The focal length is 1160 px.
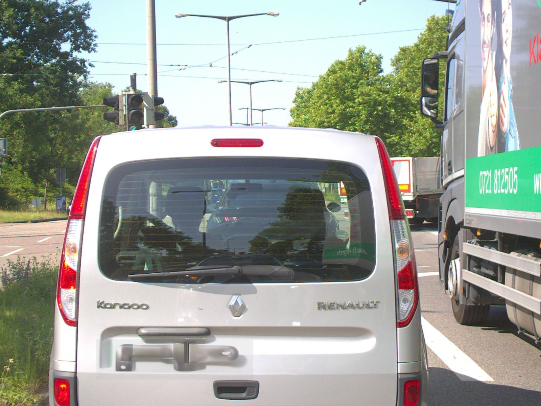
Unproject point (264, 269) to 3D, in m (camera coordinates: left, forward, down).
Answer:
(0.02, 5.08, 0.29)

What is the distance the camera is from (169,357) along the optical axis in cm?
507

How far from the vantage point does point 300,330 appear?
4.98 m

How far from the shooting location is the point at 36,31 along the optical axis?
73.1m

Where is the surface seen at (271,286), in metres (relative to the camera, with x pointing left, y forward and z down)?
(0.00, 4.96, 0.35)

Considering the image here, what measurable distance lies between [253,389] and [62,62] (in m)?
71.4

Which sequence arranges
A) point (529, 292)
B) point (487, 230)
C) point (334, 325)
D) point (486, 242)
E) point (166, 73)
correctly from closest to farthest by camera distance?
point (334, 325) < point (529, 292) < point (487, 230) < point (486, 242) < point (166, 73)

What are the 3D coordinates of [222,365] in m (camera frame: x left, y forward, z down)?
(0.21, 5.00, 0.69)

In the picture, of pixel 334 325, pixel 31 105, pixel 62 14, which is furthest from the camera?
pixel 62 14

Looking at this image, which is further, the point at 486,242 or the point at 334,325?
the point at 486,242

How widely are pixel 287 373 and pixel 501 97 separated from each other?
585 cm

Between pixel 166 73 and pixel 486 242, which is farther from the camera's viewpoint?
pixel 166 73

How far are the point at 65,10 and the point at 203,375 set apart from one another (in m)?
69.9

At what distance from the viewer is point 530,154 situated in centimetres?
904

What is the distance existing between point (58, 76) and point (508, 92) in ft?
213

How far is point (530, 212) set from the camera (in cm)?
893

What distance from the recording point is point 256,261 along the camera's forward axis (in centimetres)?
503

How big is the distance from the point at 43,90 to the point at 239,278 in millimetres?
66262

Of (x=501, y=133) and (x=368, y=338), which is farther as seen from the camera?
(x=501, y=133)

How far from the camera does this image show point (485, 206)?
10.9 meters

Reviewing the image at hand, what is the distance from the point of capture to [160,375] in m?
5.15

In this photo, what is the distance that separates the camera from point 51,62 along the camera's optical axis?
261ft

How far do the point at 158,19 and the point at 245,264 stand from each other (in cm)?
1886
